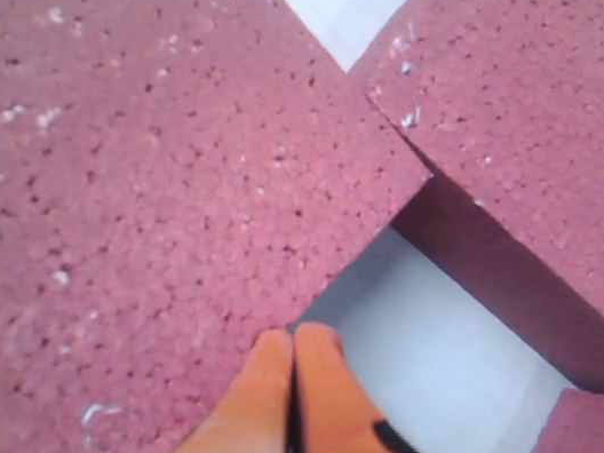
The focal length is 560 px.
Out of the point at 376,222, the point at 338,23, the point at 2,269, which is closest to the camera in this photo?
the point at 2,269

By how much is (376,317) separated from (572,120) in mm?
80

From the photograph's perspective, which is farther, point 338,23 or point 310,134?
point 338,23

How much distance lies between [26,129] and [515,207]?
0.373 feet

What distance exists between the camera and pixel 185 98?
119mm

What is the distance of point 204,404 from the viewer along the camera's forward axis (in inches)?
4.56

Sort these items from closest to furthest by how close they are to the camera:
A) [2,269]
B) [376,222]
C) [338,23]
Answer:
[2,269] < [376,222] < [338,23]

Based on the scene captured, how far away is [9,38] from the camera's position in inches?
4.33

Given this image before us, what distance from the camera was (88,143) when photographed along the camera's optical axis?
0.113 m

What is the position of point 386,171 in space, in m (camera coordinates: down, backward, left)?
(-0.013, -0.133, -0.020)

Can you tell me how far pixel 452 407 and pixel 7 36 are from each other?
0.534 feet

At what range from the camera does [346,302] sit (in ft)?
0.585

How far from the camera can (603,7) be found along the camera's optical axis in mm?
159

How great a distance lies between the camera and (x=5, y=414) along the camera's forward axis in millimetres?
105

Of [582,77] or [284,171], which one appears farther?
[582,77]

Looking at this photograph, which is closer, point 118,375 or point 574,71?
point 118,375

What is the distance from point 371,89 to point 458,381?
106 millimetres

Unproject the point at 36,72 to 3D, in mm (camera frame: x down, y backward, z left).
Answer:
(-30, -111, 52)

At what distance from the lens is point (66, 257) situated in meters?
0.110

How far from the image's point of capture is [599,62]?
0.514 feet

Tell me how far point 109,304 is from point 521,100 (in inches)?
4.43

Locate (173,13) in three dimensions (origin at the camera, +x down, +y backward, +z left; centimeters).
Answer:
(-4.5, -12.0, 2.7)

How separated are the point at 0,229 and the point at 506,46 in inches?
4.98
